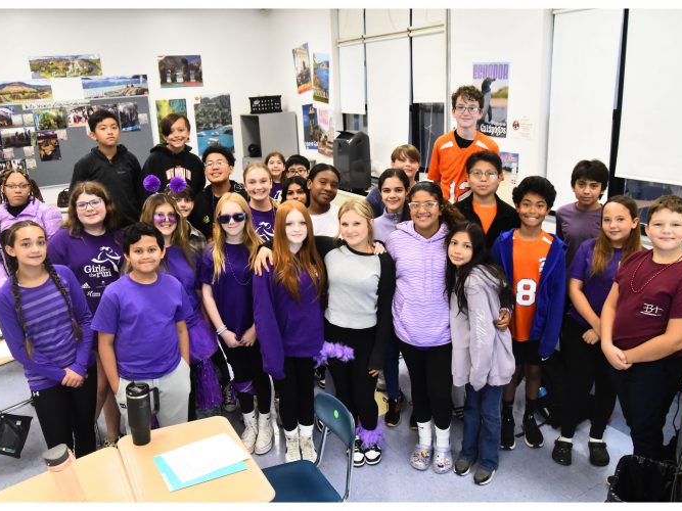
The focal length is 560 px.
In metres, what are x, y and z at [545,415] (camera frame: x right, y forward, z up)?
(1.20, 3.26, -0.94)

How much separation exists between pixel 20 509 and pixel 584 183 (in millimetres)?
2780

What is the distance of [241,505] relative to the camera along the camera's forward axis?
1742mm

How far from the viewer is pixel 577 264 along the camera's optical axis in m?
2.73

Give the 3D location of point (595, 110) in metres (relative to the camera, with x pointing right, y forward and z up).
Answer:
(1.73, 3.75, 0.98)

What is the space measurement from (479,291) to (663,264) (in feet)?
2.46

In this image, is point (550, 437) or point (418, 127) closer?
point (550, 437)

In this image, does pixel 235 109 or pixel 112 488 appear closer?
pixel 112 488

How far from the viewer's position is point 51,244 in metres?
2.73

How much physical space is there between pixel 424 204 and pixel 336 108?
166 inches

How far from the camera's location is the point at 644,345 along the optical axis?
2338 mm

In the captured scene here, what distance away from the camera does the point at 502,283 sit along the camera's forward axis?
2517 millimetres

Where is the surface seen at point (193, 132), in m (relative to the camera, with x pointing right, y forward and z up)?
(-1.90, 7.21, 1.59)

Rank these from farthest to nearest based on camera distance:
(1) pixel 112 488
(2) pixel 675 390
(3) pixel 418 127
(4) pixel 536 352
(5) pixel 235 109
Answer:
(5) pixel 235 109, (3) pixel 418 127, (4) pixel 536 352, (2) pixel 675 390, (1) pixel 112 488

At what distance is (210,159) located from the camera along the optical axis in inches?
131

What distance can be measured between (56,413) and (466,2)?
2.44 metres

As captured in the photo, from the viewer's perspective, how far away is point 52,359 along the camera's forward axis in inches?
98.5

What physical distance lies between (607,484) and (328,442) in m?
1.46

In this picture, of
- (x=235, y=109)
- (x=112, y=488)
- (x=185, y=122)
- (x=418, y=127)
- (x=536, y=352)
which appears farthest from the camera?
(x=235, y=109)

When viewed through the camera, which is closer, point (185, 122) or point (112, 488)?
point (112, 488)

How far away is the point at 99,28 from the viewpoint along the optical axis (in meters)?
6.41

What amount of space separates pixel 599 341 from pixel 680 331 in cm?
53

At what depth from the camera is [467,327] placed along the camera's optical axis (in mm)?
2599
